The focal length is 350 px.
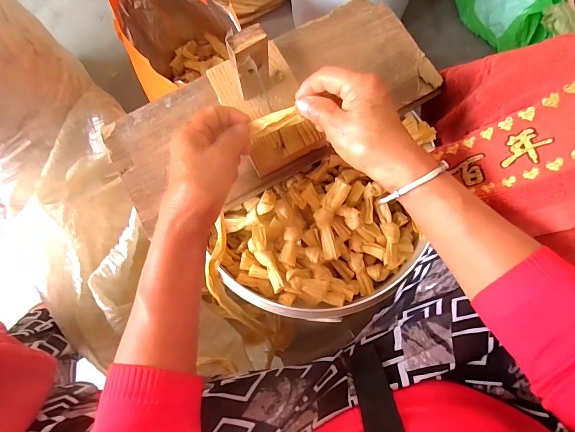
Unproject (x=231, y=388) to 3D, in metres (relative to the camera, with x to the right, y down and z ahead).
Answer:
(-0.061, 0.185, 0.377)

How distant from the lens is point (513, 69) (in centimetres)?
31.3

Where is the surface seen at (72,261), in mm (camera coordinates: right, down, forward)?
(-296, 62, 484)

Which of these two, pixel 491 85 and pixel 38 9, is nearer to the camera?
pixel 491 85

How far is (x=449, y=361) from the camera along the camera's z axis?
326 millimetres

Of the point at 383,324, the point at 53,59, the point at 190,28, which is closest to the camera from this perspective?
the point at 383,324

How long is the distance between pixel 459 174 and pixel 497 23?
0.546 m

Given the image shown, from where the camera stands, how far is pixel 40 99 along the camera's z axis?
1.837 feet

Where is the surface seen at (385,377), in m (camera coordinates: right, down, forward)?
(0.092, 0.152, 0.330)

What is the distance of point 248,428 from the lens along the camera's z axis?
36.4 centimetres

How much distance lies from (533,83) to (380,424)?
0.308 meters

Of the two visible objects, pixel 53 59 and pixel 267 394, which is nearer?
pixel 267 394

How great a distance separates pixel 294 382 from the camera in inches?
15.41

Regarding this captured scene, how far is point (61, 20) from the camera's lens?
0.869 metres

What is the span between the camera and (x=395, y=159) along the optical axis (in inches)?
11.40

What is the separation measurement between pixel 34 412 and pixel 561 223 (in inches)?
19.21

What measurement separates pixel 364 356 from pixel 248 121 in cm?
26.2

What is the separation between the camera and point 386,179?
299 mm

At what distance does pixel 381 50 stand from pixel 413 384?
14.77 inches

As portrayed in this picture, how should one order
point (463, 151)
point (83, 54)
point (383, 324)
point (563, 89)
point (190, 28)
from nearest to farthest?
point (563, 89)
point (463, 151)
point (383, 324)
point (190, 28)
point (83, 54)

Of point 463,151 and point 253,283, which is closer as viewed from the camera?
point 463,151

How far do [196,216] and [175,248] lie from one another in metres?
0.031

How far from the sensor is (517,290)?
0.261 metres
